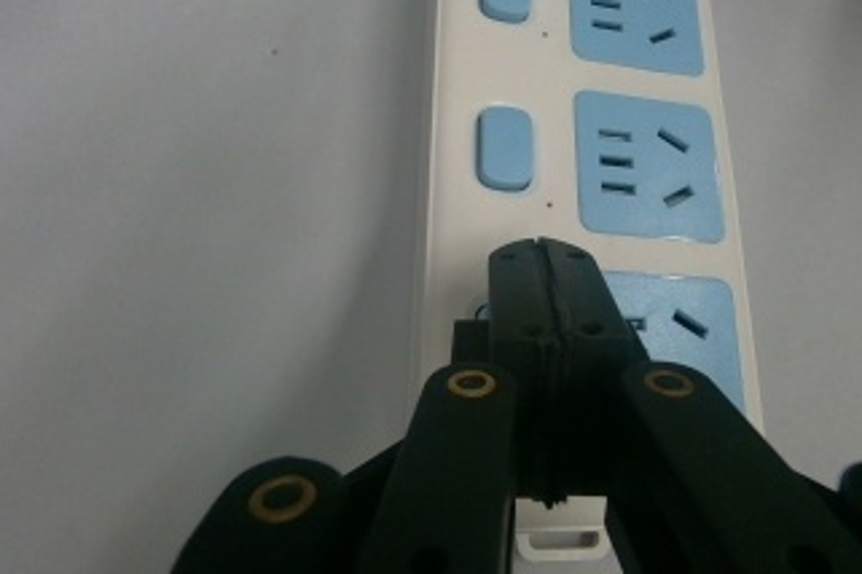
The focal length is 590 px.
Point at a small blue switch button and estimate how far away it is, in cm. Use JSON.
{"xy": [506, 146], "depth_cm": 12.4}
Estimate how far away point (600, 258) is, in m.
0.12
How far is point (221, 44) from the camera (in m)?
0.15
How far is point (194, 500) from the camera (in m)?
0.12
